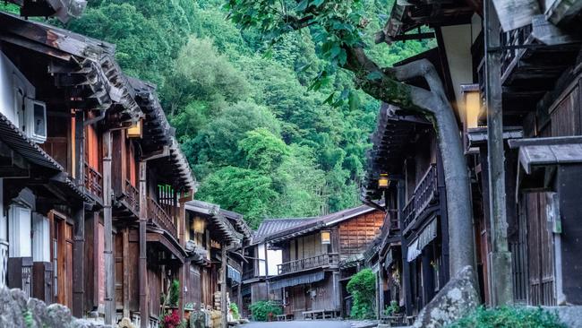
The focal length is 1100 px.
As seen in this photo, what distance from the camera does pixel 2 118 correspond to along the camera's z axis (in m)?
15.6

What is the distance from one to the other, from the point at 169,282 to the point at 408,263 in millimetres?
11461

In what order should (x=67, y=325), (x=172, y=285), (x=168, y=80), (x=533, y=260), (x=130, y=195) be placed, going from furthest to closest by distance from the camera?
(x=168, y=80) → (x=172, y=285) → (x=130, y=195) → (x=533, y=260) → (x=67, y=325)

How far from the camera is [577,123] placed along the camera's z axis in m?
15.8

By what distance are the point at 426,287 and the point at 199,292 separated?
75.0 feet

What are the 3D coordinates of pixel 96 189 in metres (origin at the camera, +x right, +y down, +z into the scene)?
(-4.84, 0.63, 27.20)

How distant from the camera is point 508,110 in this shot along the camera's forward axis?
19375mm

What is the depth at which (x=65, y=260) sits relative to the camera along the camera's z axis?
25719 millimetres

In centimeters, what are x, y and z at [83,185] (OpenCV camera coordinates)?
(-453, 48, 2394)

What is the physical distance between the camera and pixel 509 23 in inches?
578

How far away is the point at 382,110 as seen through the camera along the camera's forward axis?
31.5 meters

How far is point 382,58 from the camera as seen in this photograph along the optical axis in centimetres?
7262

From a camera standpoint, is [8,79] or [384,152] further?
[384,152]

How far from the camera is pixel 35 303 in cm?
1302

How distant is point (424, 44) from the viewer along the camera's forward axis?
67375mm

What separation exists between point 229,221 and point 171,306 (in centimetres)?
1745

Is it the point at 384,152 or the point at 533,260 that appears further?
the point at 384,152

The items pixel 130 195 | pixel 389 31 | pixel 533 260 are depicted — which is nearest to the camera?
pixel 533 260

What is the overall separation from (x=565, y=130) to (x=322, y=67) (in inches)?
205

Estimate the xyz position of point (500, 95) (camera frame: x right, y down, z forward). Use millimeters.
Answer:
(2940, -963, 15398)

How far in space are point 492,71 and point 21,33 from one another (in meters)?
10.3

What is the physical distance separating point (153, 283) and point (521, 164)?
29084 mm
